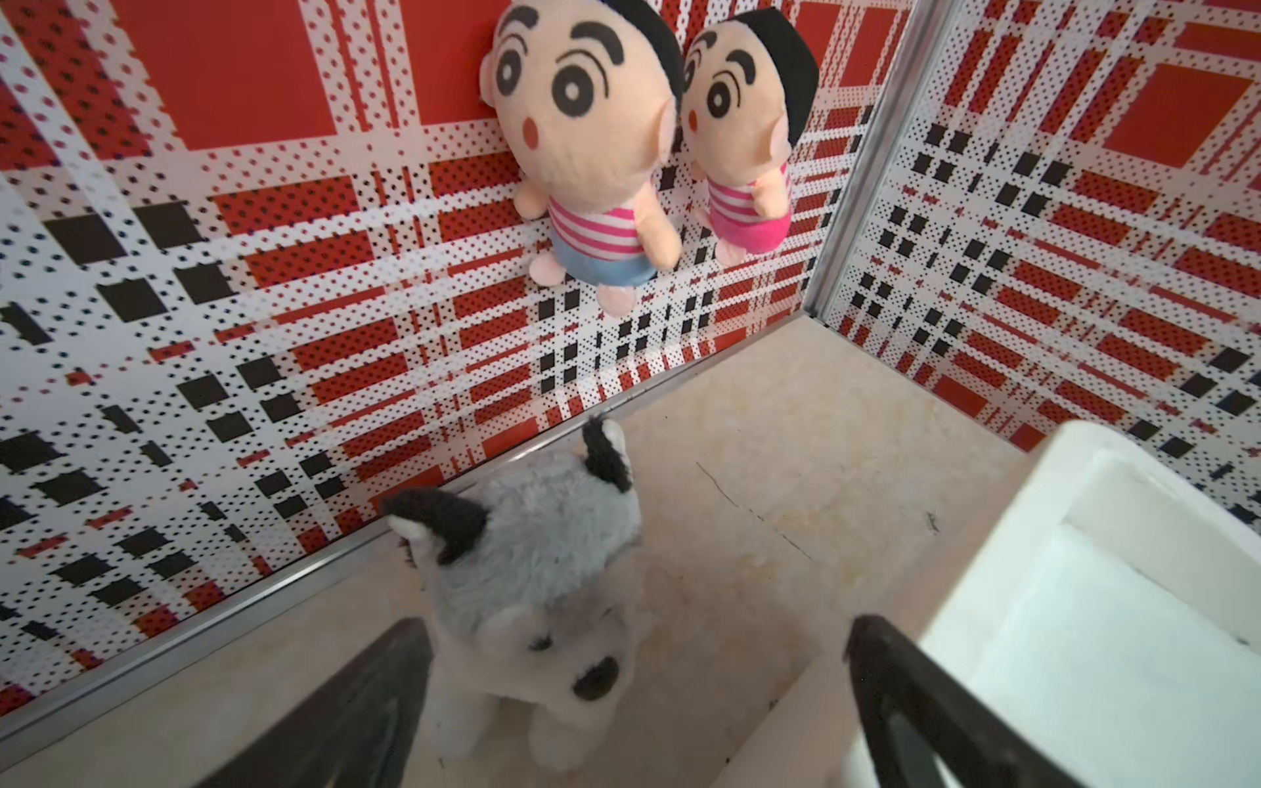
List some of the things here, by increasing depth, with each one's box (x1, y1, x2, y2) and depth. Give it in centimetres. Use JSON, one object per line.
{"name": "cartoon boy plush doll", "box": [480, 0, 682, 317], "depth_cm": 22.0}
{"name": "cartoon boy plush doll", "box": [682, 7, 818, 268], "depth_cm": 29.5}

